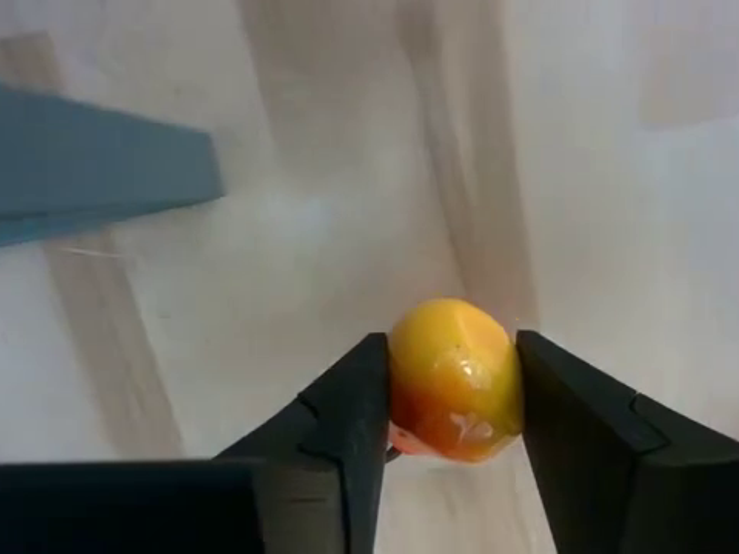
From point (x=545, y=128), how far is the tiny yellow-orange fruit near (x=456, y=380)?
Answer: They're about 68 mm apart.
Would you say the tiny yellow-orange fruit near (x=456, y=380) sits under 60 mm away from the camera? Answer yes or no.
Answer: No
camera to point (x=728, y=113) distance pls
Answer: It's roughly 115 mm from the lens.
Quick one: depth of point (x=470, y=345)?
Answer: It's roughly 91 mm from the lens.
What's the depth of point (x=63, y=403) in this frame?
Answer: It's 140 mm away.
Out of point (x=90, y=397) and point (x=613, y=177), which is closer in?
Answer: Point (x=613, y=177) sits closer.
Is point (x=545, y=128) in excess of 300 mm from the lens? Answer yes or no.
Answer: No
